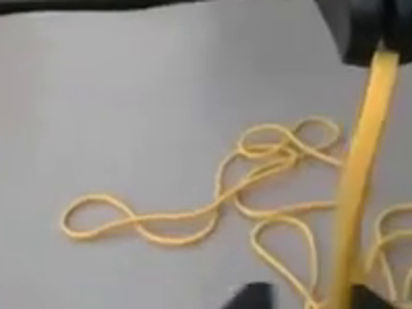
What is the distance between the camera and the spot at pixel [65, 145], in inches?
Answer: roughly 15.4 inches
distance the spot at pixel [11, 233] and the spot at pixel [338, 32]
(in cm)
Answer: roughly 27.8 centimeters
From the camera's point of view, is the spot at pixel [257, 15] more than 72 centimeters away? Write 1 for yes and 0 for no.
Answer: 0
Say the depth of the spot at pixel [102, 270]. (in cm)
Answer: roughly 31.2 centimeters
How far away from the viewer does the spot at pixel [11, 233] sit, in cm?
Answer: roughly 33.8 centimeters
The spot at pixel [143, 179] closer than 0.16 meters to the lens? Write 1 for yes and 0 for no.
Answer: 0
